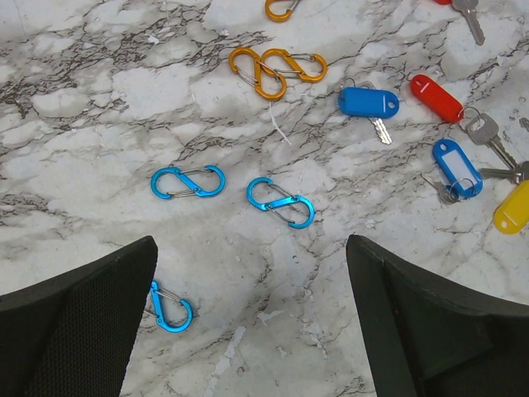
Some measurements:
**Seen from the camera, would moving leftward make the gripper's sideways miss of the solid blue tag at (369, 102) worse?
A. no
B. yes**
B

**To hold on to the windowed blue tag at (456, 168) for as long as possible while panning, which way should the camera go, left or right?
A. right
B. left**
A

**Tallying items from right to left across the image, does the solid blue tag at (369, 102) get tallied before the windowed blue tag at (456, 168)?
A. yes
B. no**
B

**To grab the red tag at (436, 98), should the operator jog the gripper to the right or left, as seen in the camera image?
A. left
B. right**
B

